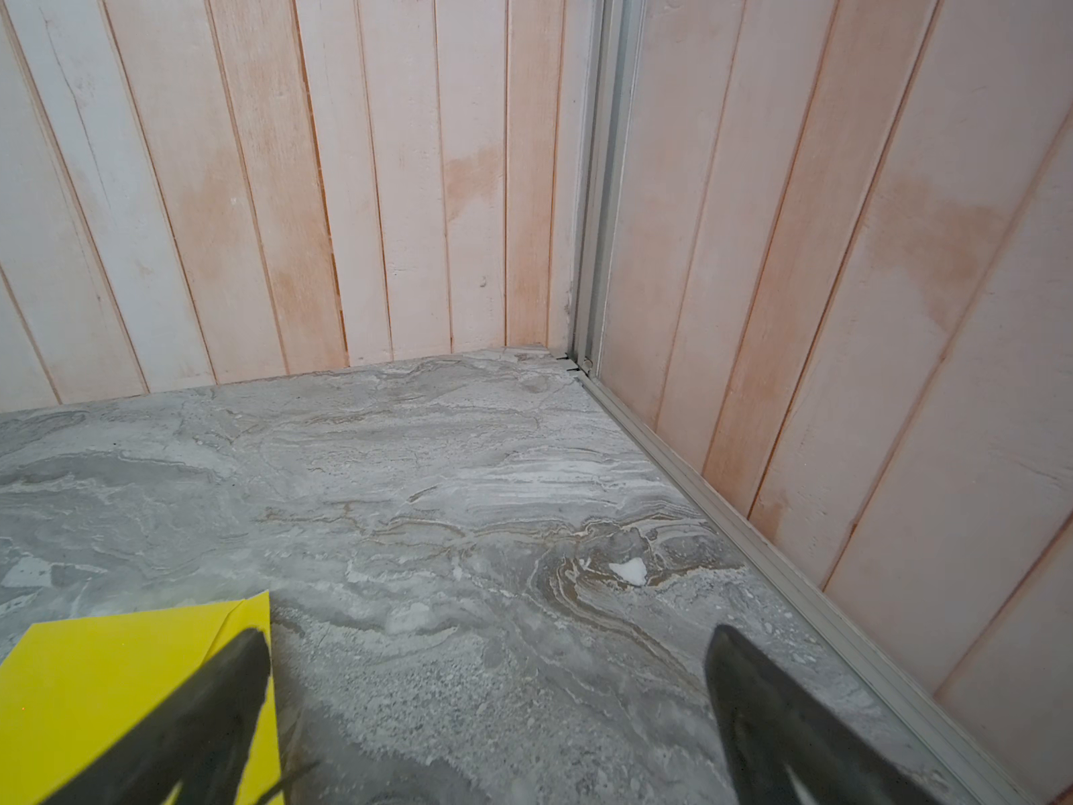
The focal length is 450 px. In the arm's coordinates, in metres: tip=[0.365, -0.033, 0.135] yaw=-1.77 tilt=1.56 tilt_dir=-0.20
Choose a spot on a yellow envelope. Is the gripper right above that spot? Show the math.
Yellow envelope: at (84, 677)
Going straight down, the gripper lands: below the picture
Error right in the picture ≈ -0.194 m
Error up in the picture ≈ 0.074 m
Picture right, in the arm's axes = (cos(yaw), sin(yaw)) = (cos(-1.77), sin(-1.77)) = (-0.198, -0.980)
Picture up, in the arm's axes = (-sin(yaw), cos(yaw)) = (0.980, -0.198)
Move = error right × picture right + error up × picture up = -0.194 × (-0.198, -0.980) + 0.074 × (0.980, -0.198) = (0.111, 0.175) m
Target = tip + move = (0.365, -0.033) + (0.111, 0.175) = (0.476, 0.142) m
Distance to move = √(0.111² + 0.175²) = 0.207 m
Lined up (within 0.02 m)? 0.207 ≥ 0.02, so no
